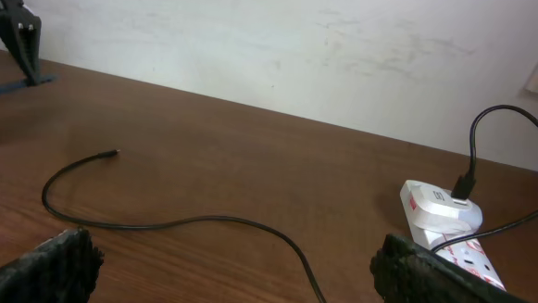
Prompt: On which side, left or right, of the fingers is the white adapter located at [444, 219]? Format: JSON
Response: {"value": "right"}

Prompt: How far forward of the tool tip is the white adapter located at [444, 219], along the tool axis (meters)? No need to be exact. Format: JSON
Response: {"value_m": 0.18}

